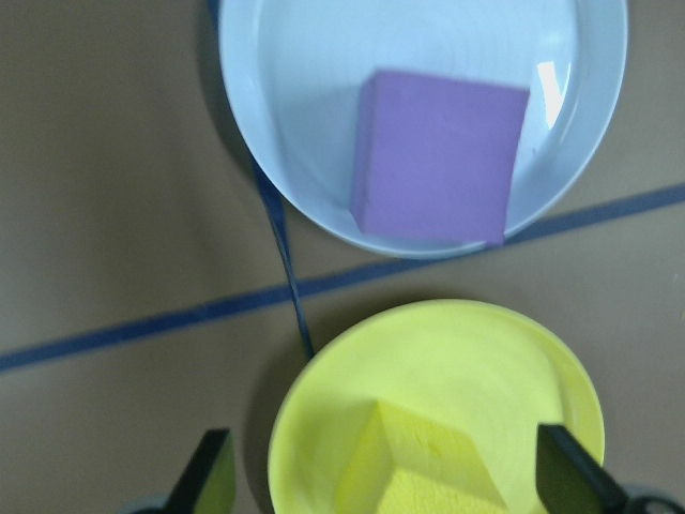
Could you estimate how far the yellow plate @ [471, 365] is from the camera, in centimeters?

27.9cm or so.

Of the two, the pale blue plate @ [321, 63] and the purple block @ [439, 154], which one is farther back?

The pale blue plate is the farther one.

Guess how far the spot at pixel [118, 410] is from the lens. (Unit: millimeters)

The depth is 272mm.

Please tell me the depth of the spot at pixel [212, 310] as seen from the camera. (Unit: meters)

Depth: 0.264m.

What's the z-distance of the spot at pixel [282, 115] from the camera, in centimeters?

About 24.3cm from the camera.

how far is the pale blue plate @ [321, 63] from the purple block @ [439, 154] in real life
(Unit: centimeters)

It's about 9.1cm.

